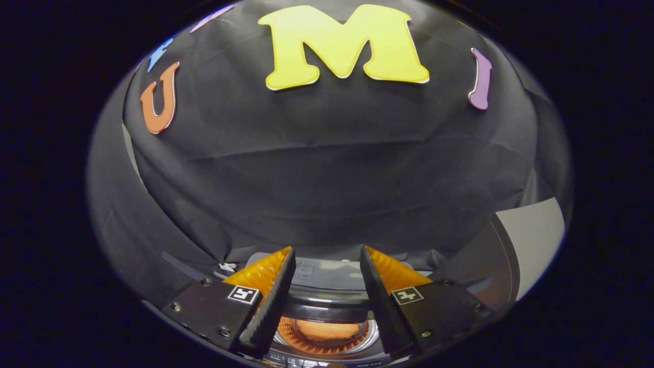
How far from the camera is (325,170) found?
1.469ft

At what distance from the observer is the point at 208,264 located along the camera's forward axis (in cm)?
73.0

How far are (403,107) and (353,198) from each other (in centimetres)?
33.7

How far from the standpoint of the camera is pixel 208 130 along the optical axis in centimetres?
35.4

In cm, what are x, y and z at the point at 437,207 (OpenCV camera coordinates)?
(40.2, 9.5, 53.0)

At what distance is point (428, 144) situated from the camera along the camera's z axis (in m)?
0.374

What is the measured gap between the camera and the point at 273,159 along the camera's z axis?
427mm

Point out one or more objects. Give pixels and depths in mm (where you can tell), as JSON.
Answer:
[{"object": "round washing machine drum", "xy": [327, 343]}, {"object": "booth wall", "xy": [327, 173], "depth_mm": 453}]

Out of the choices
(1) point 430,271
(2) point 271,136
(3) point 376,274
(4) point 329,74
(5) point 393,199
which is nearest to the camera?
(3) point 376,274

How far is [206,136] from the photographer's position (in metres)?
0.367

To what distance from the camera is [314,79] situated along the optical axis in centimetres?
27.7

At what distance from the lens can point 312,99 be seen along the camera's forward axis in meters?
0.315

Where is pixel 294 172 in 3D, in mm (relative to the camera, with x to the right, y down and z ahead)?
(-104, -42, 455)

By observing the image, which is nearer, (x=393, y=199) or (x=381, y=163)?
(x=381, y=163)

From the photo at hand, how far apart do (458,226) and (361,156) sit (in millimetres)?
665

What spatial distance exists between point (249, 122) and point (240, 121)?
2.9 cm

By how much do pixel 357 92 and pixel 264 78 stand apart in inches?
8.45

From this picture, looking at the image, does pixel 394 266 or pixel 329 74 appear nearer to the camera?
pixel 394 266
